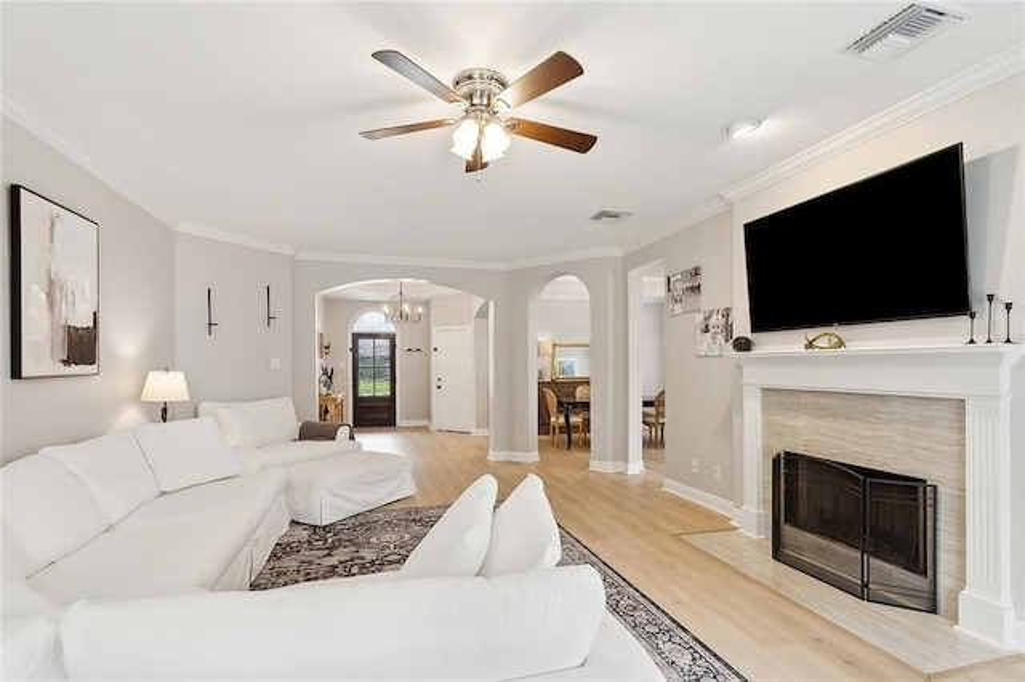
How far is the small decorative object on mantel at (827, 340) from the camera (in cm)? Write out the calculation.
Edges: (803, 344), (846, 344)
Actual size ≈ 27.5 cm
Size in the image = 846 - 803 = 43 px
Focal length ≈ 530 px
Distance from the camera = focal length · actual size / size in the image = 530 · 27.5 / 43 = 339.0 cm
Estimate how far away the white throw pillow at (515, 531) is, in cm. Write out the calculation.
Edges: (530, 473), (530, 570)
Actual size ≈ 29.3 cm
Size in the image = 570 - 473 = 97 px
Distance from the camera = focal length · actual size / size in the image = 530 · 29.3 / 97 = 160.1 cm
